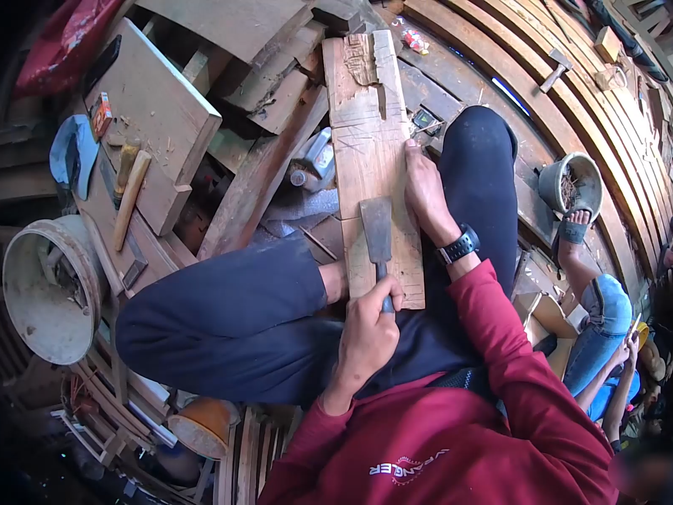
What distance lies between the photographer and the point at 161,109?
0.284m

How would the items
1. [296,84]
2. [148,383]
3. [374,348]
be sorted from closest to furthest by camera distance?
1. [374,348]
2. [296,84]
3. [148,383]

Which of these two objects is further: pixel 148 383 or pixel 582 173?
pixel 148 383

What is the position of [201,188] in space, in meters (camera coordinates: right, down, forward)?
(-0.592, -0.278, 0.993)

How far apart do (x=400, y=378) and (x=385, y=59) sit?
1.651ft

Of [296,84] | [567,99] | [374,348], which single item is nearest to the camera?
[374,348]

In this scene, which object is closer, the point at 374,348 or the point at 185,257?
the point at 374,348

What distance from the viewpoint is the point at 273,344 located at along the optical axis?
1.161 ft

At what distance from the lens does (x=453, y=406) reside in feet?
0.959

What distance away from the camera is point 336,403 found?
0.967 ft

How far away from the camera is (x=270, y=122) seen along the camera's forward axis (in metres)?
0.413

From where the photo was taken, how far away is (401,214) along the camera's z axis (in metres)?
0.366

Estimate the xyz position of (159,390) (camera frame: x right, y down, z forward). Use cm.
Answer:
(-76.7, 57.1, 78.6)

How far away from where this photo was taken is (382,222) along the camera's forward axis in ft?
1.151

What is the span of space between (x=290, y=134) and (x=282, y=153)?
0.059 meters

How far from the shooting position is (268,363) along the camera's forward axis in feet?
1.143

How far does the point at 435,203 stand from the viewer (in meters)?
0.314

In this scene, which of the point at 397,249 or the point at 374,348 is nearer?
the point at 374,348

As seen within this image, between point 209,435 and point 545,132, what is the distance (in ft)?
6.492

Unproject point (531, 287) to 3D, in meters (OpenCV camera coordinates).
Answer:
(0.488, 0.087, 0.512)

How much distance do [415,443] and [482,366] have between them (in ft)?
0.610

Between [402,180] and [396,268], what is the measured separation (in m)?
0.132

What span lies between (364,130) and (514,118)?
84.8cm
